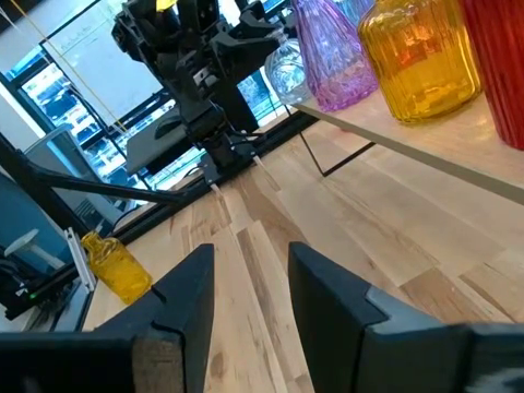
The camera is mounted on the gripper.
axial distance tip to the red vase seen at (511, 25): 0.066 metres
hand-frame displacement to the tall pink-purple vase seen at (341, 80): Right by 0.103 metres / up by 0.043 metres / forward by 0.255 metres
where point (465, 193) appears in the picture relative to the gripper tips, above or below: Above
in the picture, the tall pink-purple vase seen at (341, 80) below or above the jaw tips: Above
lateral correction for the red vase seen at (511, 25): Right by 0.111 metres
